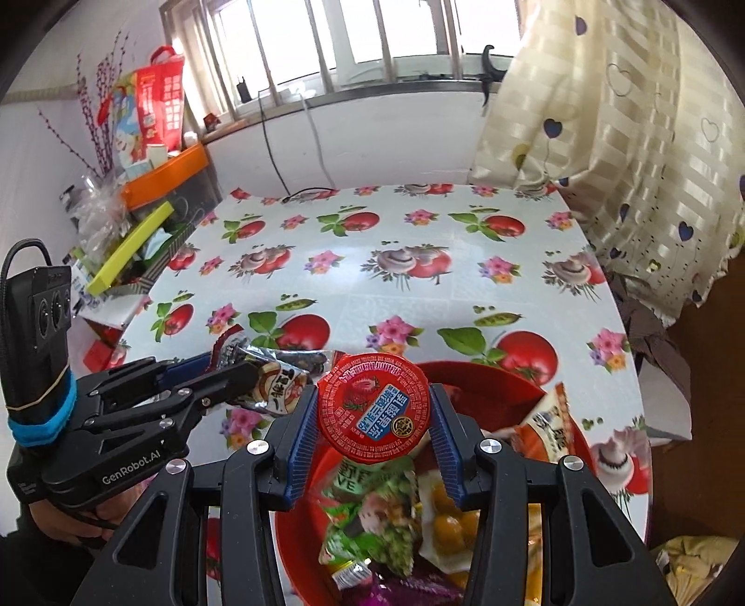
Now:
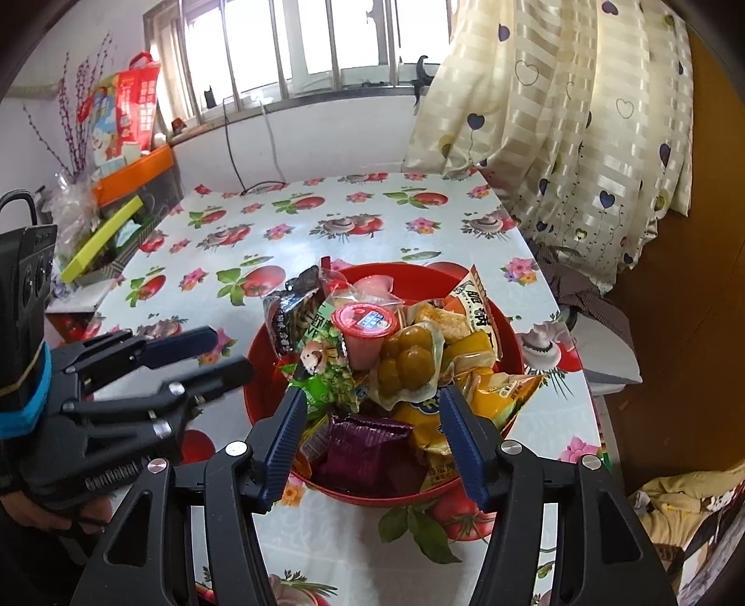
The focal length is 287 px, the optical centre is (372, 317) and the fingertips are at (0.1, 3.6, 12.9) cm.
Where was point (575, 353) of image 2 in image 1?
[647, 471]
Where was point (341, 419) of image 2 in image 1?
[385, 581]
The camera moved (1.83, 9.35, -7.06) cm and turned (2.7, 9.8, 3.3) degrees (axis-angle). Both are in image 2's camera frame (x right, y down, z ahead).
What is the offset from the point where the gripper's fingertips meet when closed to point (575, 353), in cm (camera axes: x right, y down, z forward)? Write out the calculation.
Match in image 1: (647, 471)
Lens distortion: too large to triangulate
Depth by eye ~ 23.6 cm
Right of the camera ~ 20.7 cm
Down from the camera ~ 3.6 cm
From the fingertips = (right, down, depth) - fingertips = (20.7, 3.6, 23.6) - (0.1, 3.6, 12.9) = (20.6, 0.0, 10.7) cm
Between the fingers? no
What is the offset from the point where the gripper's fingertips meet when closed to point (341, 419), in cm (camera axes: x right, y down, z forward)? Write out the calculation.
Match in image 1: (385, 581)
Lens distortion: too large to triangulate
Depth by eye ~ 17.9 cm
Right of the camera ~ -2.0 cm
Down from the camera ~ 6.7 cm
From the fingertips = (right, down, depth) - fingertips = (-2.0, 6.7, 17.9) - (0.1, 3.6, 12.9) = (-2.1, 3.1, 5.0) cm
Between the fingers? no
